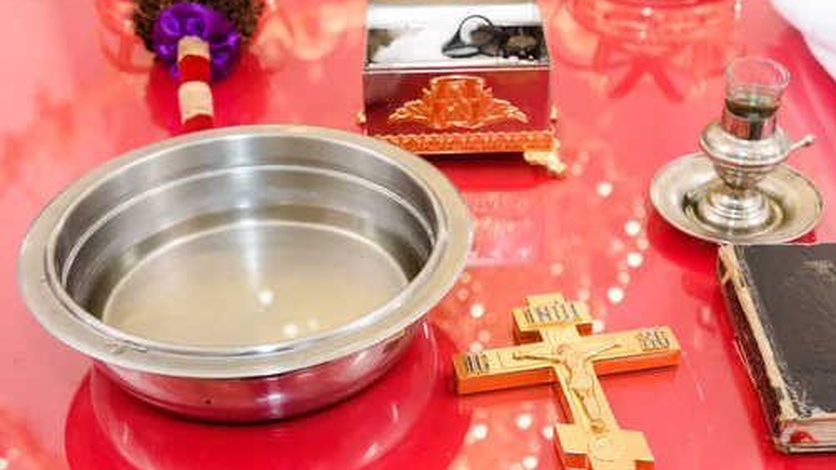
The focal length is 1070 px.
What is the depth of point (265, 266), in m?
0.887
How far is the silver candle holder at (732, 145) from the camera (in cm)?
96.4
